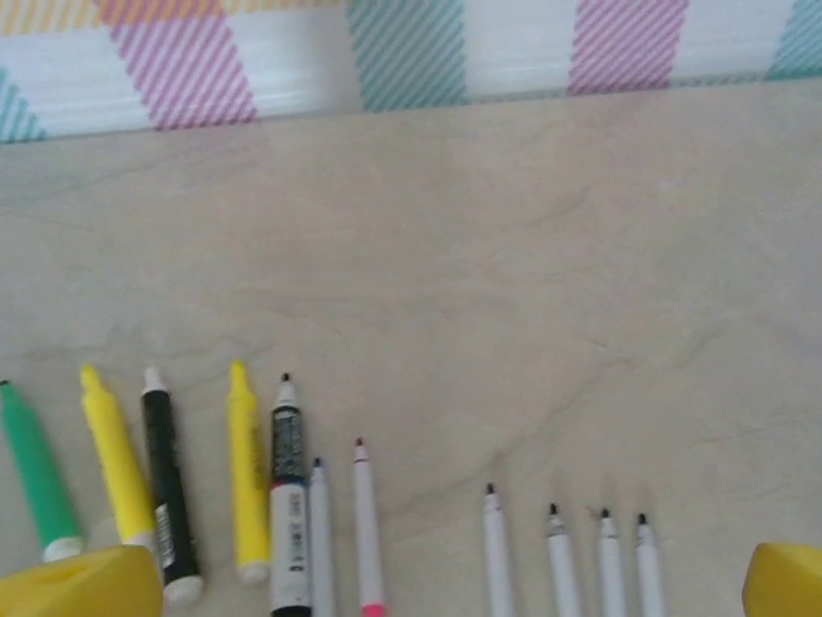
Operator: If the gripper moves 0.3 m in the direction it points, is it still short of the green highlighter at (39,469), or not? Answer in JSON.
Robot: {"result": false}
